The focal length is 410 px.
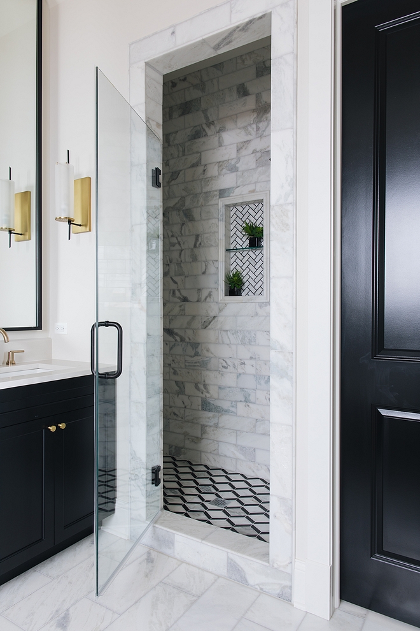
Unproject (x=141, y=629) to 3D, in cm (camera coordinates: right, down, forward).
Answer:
(-26, 121, 157)

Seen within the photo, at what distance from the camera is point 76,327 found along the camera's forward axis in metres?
2.50

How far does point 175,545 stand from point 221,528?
0.86 feet

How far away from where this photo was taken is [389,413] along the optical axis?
5.38 ft

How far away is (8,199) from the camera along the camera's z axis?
237cm

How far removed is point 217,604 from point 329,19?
2.44 m

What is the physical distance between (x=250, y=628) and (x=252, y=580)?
250 millimetres

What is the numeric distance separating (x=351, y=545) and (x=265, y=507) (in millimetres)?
915

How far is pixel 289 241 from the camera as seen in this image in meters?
1.72

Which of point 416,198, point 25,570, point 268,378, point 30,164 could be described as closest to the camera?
point 416,198

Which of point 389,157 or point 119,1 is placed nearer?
point 389,157

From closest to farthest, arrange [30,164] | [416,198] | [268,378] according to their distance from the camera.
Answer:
[416,198]
[30,164]
[268,378]

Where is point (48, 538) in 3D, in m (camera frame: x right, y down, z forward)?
(-0.79, 1.08, 1.99)

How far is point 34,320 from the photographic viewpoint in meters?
2.54

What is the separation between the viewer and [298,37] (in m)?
1.69

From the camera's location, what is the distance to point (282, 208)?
173cm

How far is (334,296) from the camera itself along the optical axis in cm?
169

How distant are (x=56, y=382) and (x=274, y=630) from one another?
4.69 feet

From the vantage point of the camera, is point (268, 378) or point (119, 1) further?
point (268, 378)

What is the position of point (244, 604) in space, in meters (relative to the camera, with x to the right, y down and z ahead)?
(0.15, 1.22, 1.73)

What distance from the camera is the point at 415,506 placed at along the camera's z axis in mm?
1599

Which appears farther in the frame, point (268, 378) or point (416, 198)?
point (268, 378)

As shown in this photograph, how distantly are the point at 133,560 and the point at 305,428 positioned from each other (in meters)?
1.13
